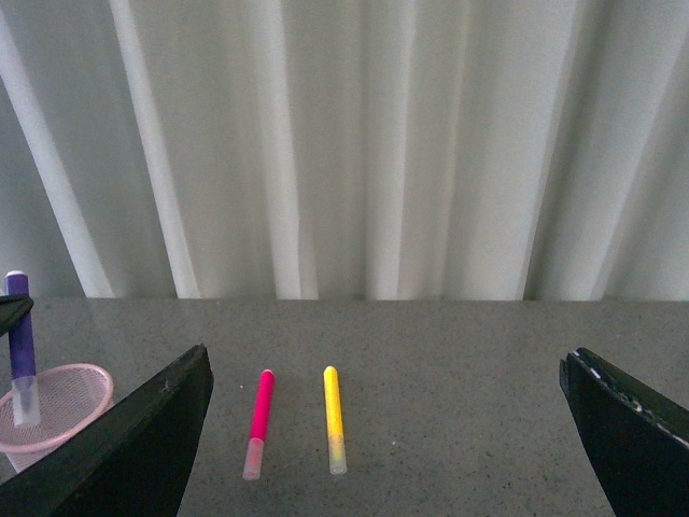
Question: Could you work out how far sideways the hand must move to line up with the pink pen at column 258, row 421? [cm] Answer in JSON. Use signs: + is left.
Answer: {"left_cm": 10}

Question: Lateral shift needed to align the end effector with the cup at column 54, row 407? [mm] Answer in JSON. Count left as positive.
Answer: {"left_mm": 266}

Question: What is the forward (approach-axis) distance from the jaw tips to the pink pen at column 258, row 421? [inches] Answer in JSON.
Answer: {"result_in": 9}

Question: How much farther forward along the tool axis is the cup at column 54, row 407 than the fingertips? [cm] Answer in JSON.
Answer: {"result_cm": 18}

